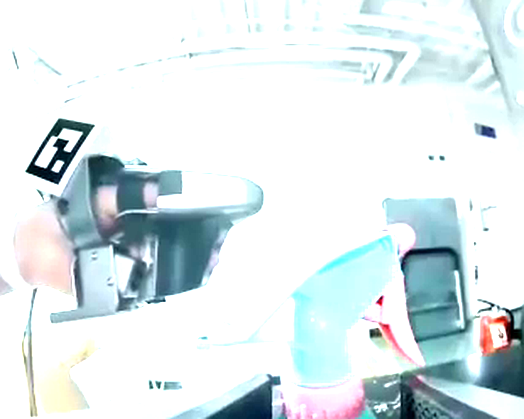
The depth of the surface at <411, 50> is 5.2 ft.
